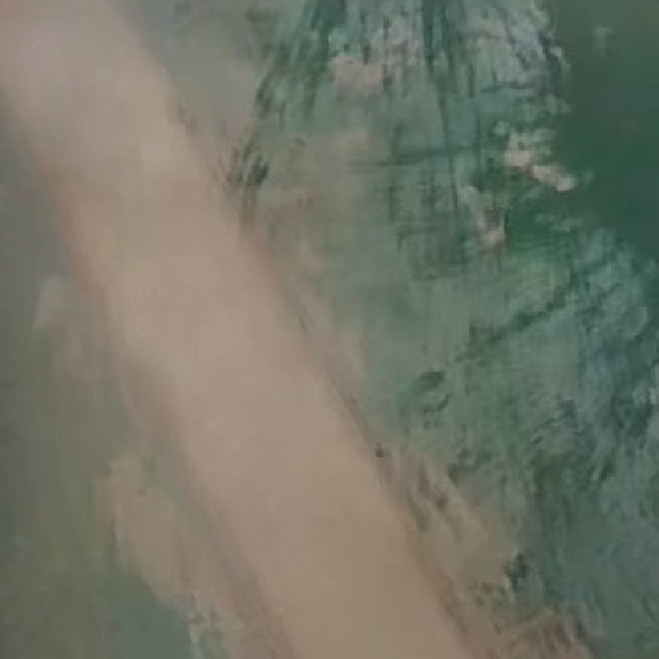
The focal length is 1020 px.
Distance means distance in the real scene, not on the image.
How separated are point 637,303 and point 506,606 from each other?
0.58 m

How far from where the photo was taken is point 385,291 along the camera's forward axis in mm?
1800

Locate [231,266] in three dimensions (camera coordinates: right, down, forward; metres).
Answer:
(-0.165, -0.106, 1.862)

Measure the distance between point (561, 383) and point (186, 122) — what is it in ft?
2.79

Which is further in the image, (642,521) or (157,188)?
(157,188)

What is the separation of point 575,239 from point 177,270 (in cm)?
70.5

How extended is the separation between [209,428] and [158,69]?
0.77 metres

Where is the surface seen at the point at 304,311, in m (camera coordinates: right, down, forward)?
(-0.038, -0.028, 1.800)

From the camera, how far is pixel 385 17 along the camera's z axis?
2.16m

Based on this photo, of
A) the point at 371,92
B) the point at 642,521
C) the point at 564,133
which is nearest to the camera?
the point at 642,521

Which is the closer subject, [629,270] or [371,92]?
[629,270]

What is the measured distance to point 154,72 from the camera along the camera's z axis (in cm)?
210.4

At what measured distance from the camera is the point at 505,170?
193.2 cm

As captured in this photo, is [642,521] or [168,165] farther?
[168,165]

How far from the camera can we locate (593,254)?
1.78m

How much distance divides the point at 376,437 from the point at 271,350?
0.809ft

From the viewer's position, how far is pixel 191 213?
1.90 m

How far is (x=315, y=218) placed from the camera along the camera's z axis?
186.9 cm

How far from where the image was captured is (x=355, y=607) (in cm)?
150.4

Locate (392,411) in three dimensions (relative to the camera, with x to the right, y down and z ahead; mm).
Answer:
(105, 136, 1680)

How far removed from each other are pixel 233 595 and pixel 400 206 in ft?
2.49

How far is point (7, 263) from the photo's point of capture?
1905 mm

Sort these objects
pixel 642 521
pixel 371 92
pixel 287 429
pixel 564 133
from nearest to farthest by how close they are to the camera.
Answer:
pixel 642 521
pixel 287 429
pixel 564 133
pixel 371 92
